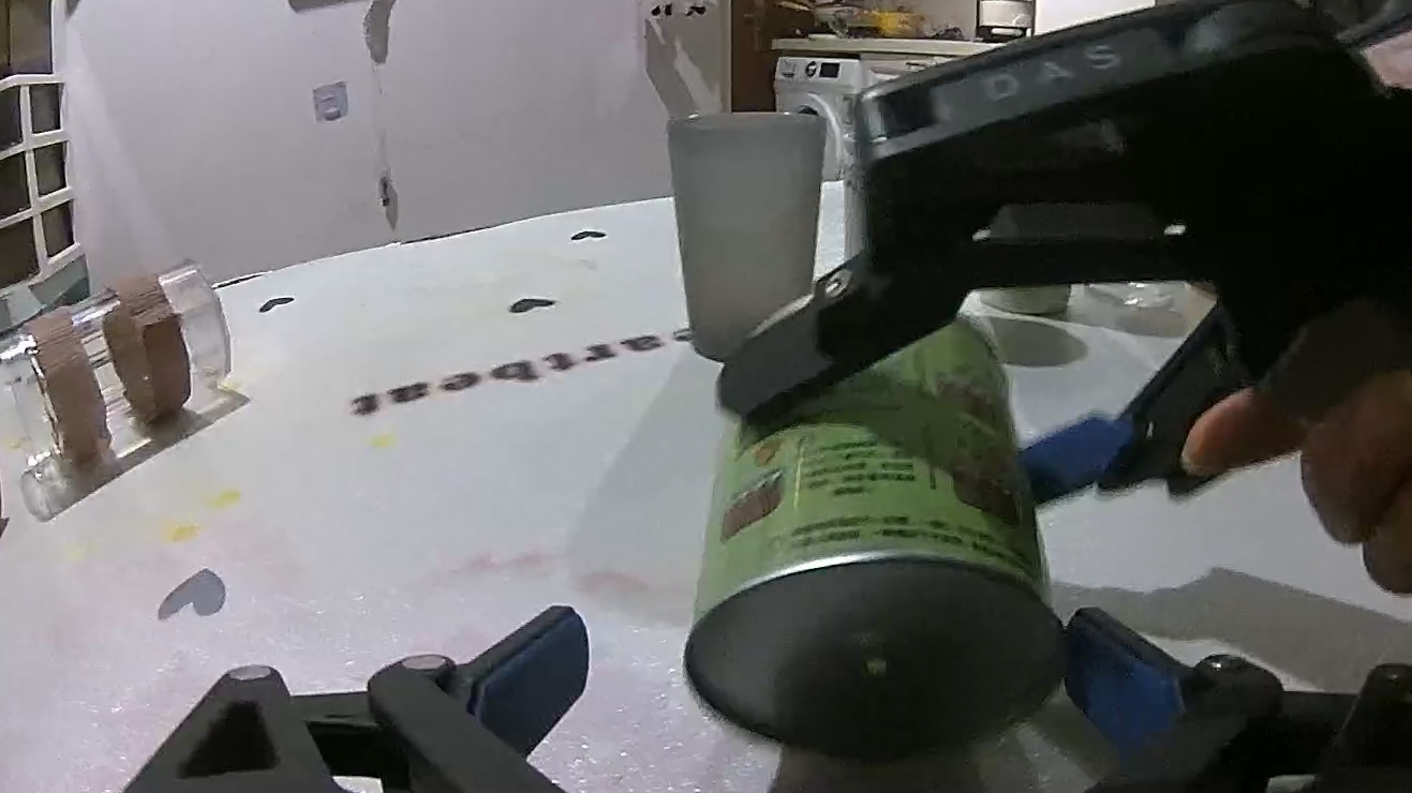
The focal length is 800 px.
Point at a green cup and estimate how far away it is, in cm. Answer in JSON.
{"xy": [881, 497], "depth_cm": 12.2}
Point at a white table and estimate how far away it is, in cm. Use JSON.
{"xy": [420, 508], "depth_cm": 26.3}
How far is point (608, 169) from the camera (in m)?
1.257
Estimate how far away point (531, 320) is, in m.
0.436
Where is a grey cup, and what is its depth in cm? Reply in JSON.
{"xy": [747, 235], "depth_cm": 35.3}
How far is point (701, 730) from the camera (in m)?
0.182
